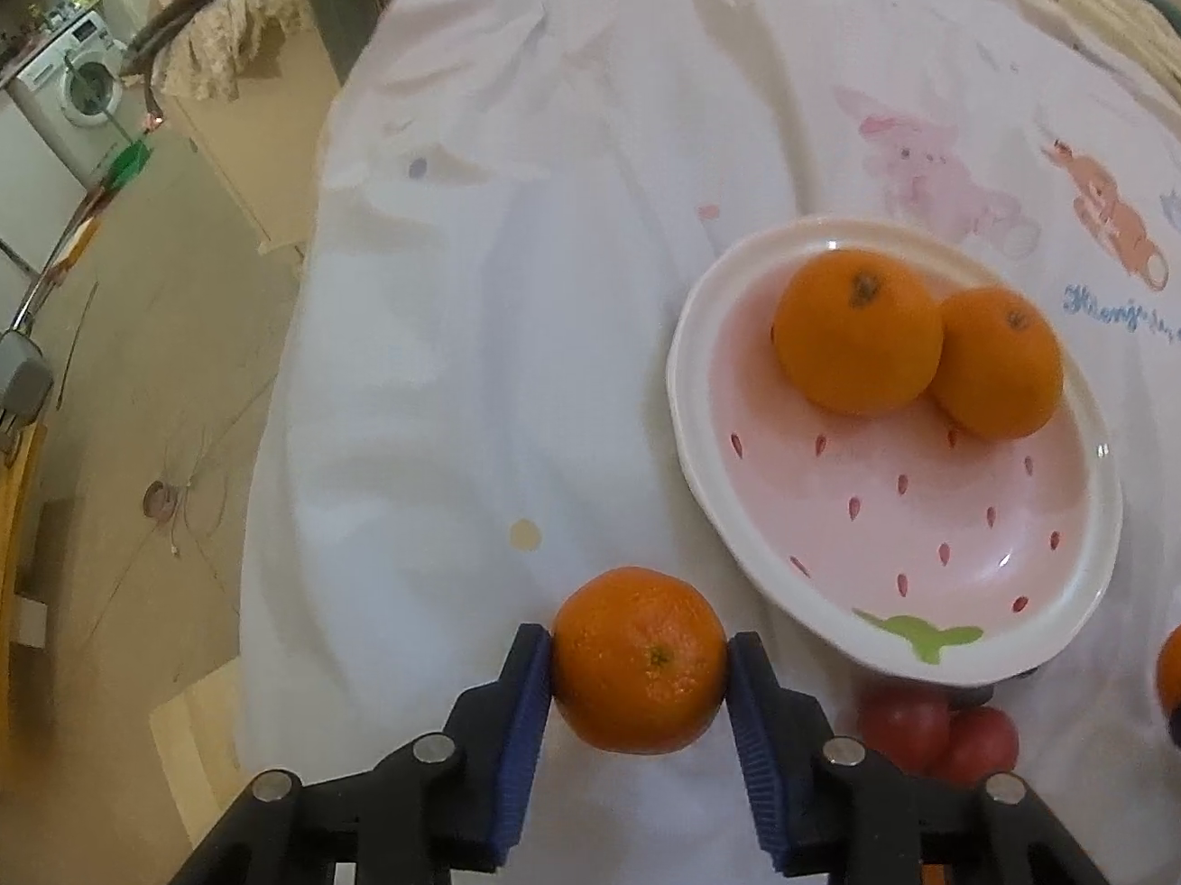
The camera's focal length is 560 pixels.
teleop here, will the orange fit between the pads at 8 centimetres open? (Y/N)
Y
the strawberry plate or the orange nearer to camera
The orange is closer.
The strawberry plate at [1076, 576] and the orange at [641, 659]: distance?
That's roughly 17.9 centimetres.
